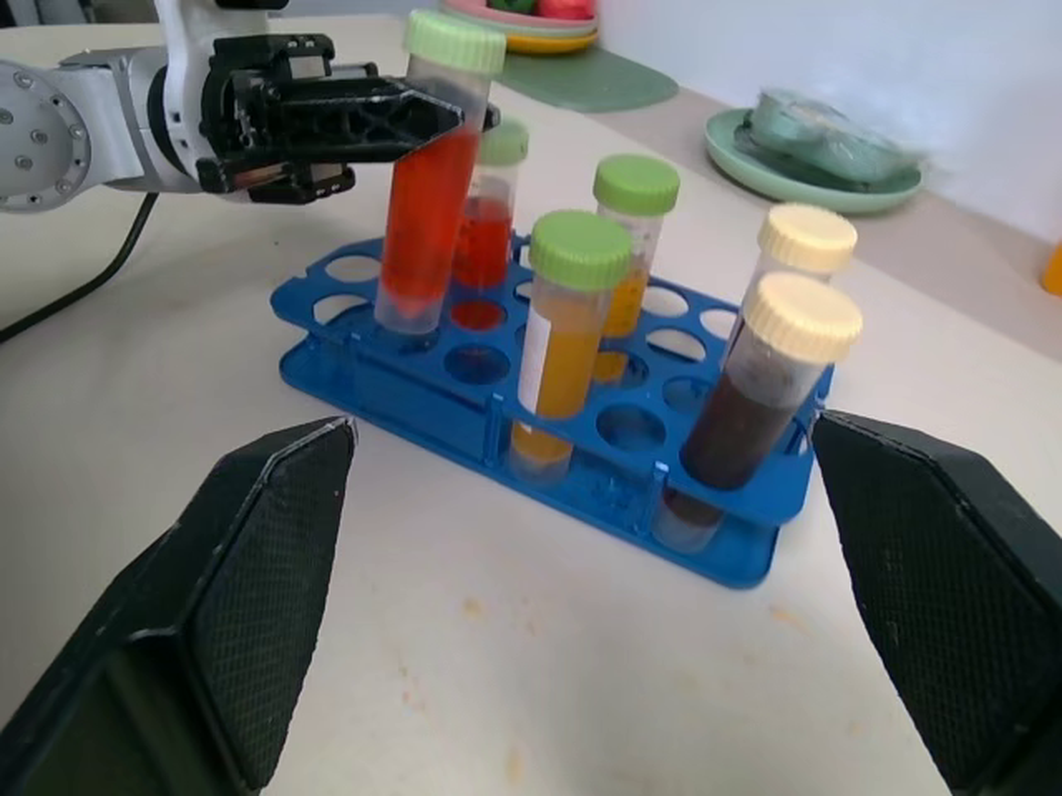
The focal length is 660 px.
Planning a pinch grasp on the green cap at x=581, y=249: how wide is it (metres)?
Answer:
0.033 m
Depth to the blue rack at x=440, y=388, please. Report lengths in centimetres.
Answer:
27.5 cm
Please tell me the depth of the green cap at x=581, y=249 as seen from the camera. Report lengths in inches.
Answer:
8.5 in
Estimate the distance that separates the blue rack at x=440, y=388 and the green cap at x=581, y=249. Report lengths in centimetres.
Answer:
9.1 cm
